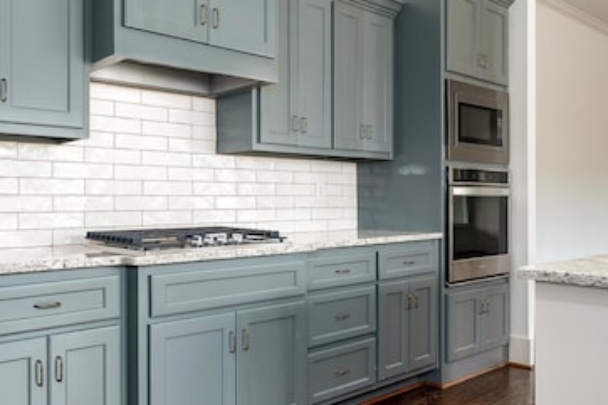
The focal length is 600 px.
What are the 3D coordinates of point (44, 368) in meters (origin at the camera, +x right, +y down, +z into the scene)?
(-0.85, 0.55, 1.89)

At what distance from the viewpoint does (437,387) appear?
3601 mm

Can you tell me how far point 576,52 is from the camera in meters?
6.68

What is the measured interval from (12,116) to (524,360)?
136 inches

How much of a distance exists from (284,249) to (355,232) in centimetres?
117

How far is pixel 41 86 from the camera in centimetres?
217

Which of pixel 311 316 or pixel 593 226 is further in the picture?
pixel 593 226

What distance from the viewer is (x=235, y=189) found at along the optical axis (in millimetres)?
3249

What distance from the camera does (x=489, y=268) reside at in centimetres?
389

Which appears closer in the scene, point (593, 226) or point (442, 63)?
point (442, 63)

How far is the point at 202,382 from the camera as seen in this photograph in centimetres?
225

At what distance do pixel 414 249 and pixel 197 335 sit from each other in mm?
1589

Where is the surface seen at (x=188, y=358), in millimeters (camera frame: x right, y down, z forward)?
(-434, 586, 2210)

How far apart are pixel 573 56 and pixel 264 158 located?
4599 mm

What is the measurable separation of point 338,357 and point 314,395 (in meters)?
0.23

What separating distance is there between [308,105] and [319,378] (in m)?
1.42

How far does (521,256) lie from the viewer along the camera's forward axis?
158 inches

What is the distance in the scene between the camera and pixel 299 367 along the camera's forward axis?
2612 mm

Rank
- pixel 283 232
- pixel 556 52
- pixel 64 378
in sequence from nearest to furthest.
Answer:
pixel 64 378 → pixel 283 232 → pixel 556 52

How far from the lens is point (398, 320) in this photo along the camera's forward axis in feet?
10.9

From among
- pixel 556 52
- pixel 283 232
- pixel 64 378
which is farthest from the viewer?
pixel 556 52

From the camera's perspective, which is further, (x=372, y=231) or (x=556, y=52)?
(x=556, y=52)

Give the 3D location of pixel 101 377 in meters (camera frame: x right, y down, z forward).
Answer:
(-0.71, 0.61, 2.03)
